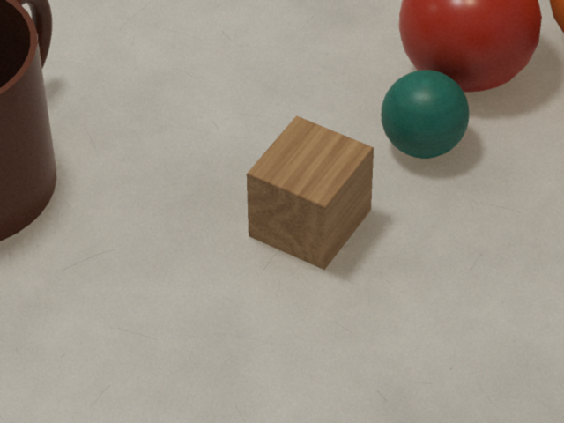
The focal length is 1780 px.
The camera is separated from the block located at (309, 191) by 0.80 m.
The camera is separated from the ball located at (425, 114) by 0.84 m.
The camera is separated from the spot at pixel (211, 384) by 0.78 m.
